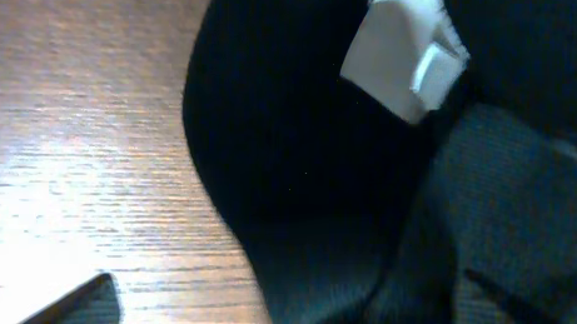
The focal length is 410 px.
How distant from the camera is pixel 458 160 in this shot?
0.329 feet

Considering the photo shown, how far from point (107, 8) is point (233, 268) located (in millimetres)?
103

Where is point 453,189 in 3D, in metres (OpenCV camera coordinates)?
(0.042, 0.007, 0.102)

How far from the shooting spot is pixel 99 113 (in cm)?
12.9

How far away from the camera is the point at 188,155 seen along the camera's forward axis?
0.449ft

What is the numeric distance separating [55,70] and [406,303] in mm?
121

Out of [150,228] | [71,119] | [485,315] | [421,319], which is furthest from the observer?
[150,228]

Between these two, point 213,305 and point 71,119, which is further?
point 213,305

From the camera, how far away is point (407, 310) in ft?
0.347

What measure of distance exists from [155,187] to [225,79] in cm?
5.2

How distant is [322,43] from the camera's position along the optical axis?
0.108 m

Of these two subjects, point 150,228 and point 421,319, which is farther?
point 150,228

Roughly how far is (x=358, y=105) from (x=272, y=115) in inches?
0.96

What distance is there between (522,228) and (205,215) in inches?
3.98

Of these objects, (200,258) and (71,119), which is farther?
(200,258)

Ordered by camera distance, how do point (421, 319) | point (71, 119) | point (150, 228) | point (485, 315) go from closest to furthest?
point (485, 315), point (421, 319), point (71, 119), point (150, 228)

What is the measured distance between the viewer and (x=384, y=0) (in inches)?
3.90

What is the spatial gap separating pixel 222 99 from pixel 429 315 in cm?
8.0

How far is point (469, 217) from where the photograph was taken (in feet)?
0.339

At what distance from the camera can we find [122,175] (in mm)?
140

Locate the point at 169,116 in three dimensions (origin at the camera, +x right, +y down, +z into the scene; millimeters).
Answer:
(-38, -15, 131)

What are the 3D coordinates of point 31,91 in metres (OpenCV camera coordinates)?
(-0.080, -0.022, 0.125)

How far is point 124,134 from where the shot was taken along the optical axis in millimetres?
133
